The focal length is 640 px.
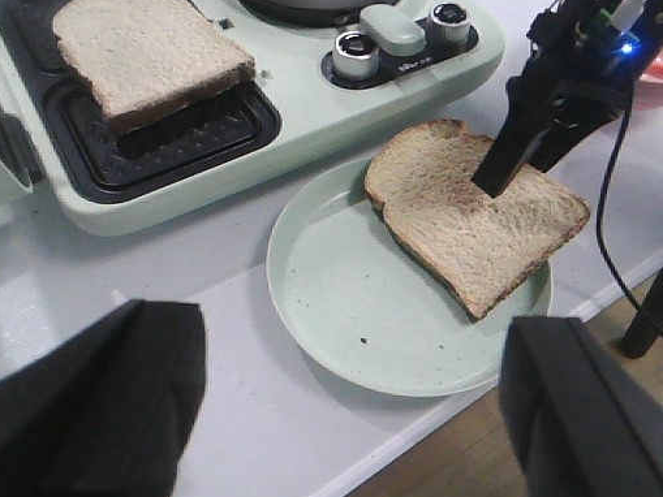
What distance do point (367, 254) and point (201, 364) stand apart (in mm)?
332

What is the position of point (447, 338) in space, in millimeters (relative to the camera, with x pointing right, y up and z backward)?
(73, -57, -405)

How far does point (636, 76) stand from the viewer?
35.2cm

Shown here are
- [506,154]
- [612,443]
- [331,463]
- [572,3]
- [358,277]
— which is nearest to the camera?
[612,443]

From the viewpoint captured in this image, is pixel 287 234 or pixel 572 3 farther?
pixel 287 234

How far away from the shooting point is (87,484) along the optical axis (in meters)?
0.075

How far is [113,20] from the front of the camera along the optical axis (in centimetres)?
45.9

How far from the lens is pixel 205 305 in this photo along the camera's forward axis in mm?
419

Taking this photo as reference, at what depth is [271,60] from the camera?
46.8 centimetres

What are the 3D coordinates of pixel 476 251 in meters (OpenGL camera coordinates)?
(0.097, -0.002, -0.427)

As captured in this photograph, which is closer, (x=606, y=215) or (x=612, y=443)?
(x=612, y=443)

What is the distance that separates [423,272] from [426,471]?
0.825 metres

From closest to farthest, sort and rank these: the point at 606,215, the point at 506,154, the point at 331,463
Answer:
the point at 331,463, the point at 506,154, the point at 606,215

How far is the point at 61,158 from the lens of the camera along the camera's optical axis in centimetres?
40.6

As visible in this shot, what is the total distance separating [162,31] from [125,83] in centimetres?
5.8

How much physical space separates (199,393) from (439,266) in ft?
1.054

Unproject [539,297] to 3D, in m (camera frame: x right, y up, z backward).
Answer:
(0.137, -0.032, -0.416)

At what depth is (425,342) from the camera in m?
0.403

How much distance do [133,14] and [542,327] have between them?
1.440 ft

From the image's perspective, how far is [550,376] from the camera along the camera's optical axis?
9.3 cm

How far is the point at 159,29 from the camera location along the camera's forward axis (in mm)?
452

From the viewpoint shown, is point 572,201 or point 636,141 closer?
point 572,201

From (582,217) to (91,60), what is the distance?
34.3cm
